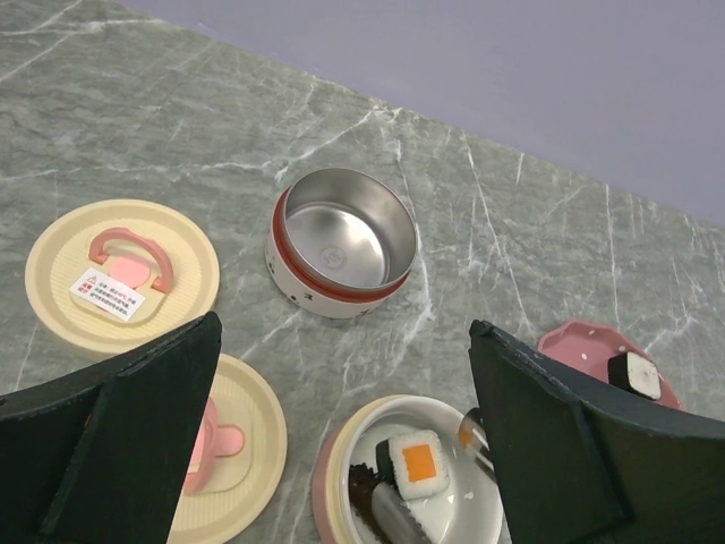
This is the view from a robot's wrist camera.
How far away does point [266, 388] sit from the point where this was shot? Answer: 29 cm
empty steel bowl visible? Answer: yes
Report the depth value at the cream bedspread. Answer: I don't see a cream bedspread.
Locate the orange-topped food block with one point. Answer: [414, 462]
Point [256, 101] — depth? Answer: 44 cm
